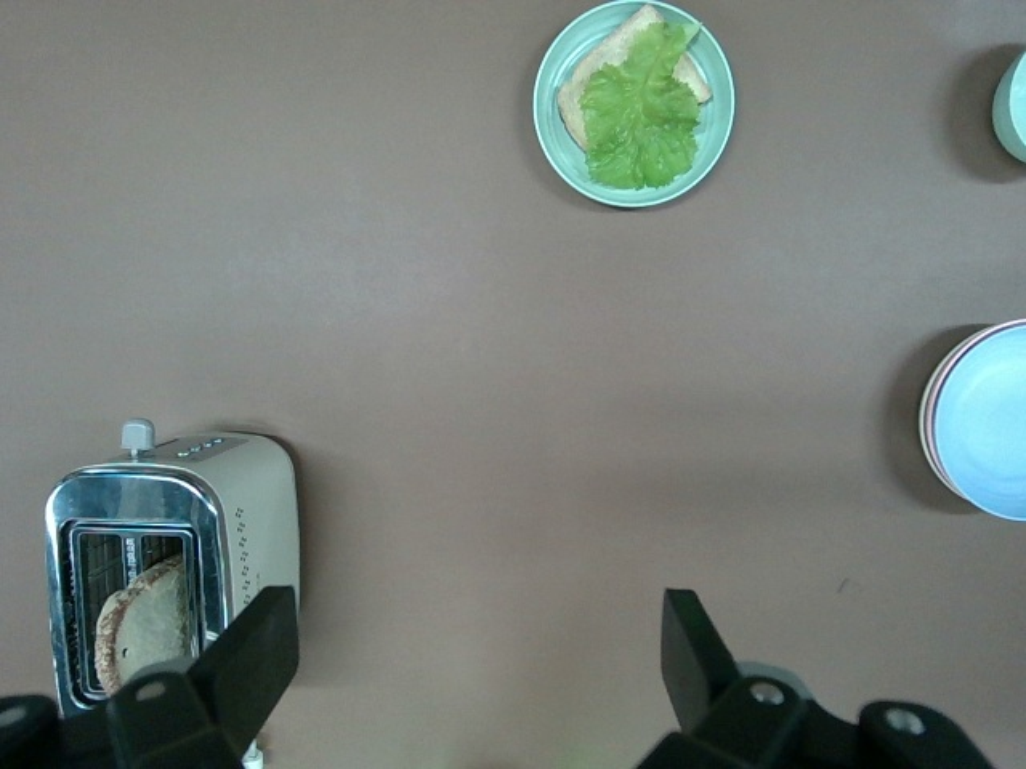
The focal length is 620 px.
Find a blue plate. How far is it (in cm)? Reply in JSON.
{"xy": [981, 401], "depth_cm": 64.2}
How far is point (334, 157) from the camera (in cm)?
64.5
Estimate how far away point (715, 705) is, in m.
0.105
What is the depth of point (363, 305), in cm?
66.0
